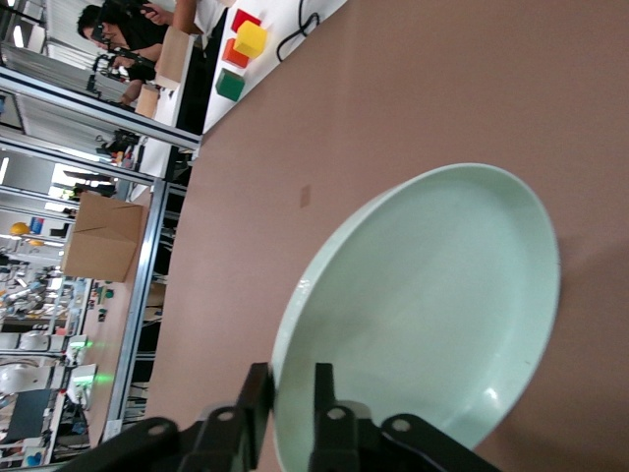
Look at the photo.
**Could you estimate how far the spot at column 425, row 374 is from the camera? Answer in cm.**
It's 20.6 centimetres away.

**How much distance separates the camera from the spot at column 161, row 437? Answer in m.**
0.106 metres, roughly.

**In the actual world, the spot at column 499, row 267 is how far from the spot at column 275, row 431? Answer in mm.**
I'd say 137 millimetres.

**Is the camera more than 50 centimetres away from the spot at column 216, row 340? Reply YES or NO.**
YES

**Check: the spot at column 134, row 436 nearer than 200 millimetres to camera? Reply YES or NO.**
YES

